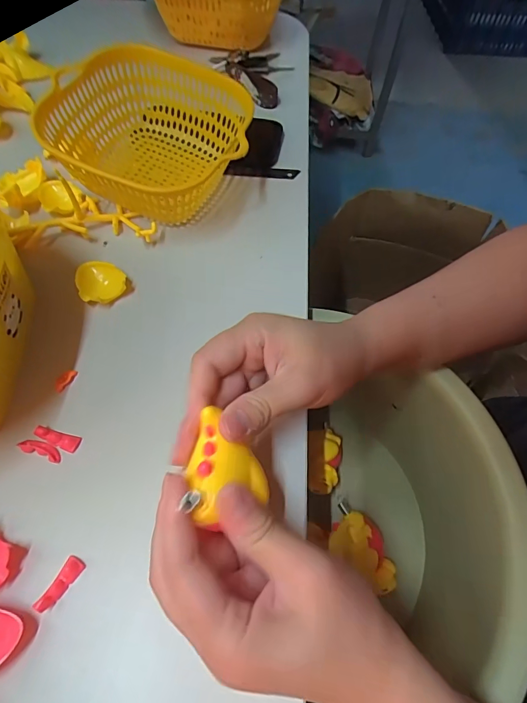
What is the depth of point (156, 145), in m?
0.330
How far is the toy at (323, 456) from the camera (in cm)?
39.1
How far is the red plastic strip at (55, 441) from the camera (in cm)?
27.5
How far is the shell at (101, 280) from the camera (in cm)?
33.9
